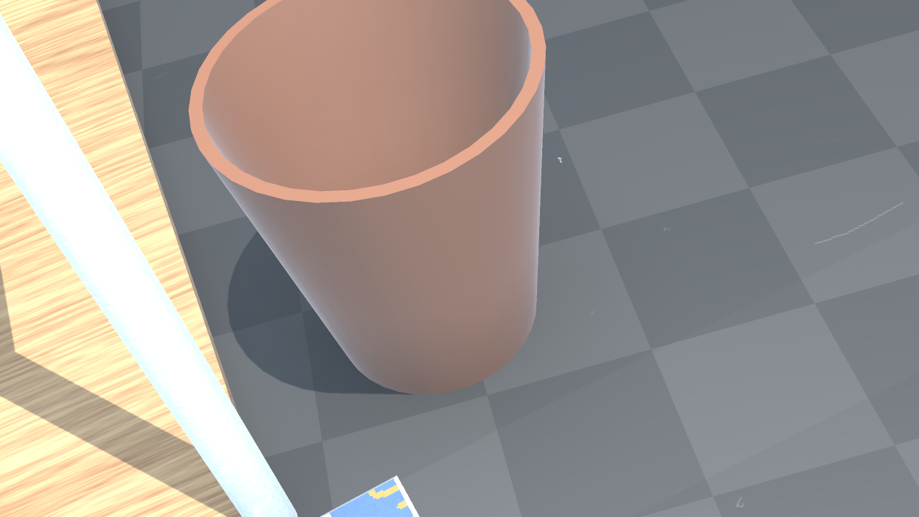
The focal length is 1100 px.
### Ranking the spot at pixel 26,449 and the spot at pixel 394,248 by distance from the camera, which comes out farther?
A. the spot at pixel 26,449
B. the spot at pixel 394,248
A. the spot at pixel 26,449

### Depth to the cup at 380,118, please.
A. 28.2 cm
B. 43.3 cm
C. 102.0 cm
D. 66.5 cm
A. 28.2 cm

### Need depth of the spot at pixel 663,77 from the camera.
A. 21.3 cm
B. 34.1 cm
C. 13.3 cm
D. 54.6 cm
B. 34.1 cm

### Depth check: which is nearer the camera, the spot at pixel 516,395 or the spot at pixel 712,101?
A. the spot at pixel 712,101
B. the spot at pixel 516,395
B. the spot at pixel 516,395

### How far does the camera sit from the spot at pixel 370,113?
A. 28.1 cm
B. 60.4 cm
C. 6.1 cm
D. 13.1 cm
A. 28.1 cm

### If I'm looking through this camera, how far away is the spot at pixel 907,67?
A. 32.6 cm
B. 68.3 cm
C. 300.0 cm
D. 143.1 cm
A. 32.6 cm

### What's the spatial distance between the cup at 380,118 and the spot at pixel 516,395?
A. 12.5 cm
B. 7.8 cm
B. 7.8 cm

